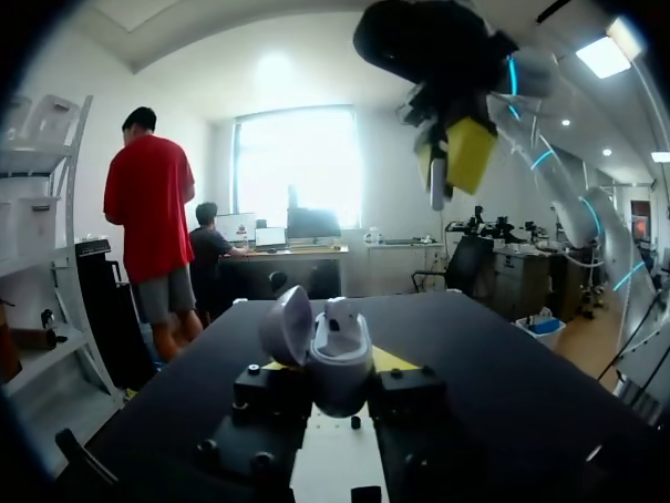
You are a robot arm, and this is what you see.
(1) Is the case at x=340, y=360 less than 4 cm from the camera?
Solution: no
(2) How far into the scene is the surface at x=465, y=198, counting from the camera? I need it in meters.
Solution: The depth is 2.694 m.
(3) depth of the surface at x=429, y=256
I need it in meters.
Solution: Close to 2.361 m.
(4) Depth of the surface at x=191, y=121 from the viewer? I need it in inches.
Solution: 84.7 in from the camera.
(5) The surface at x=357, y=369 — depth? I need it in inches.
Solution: 3.3 in.
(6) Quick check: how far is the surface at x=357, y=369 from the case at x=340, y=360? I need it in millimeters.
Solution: My estimate is 8 mm.
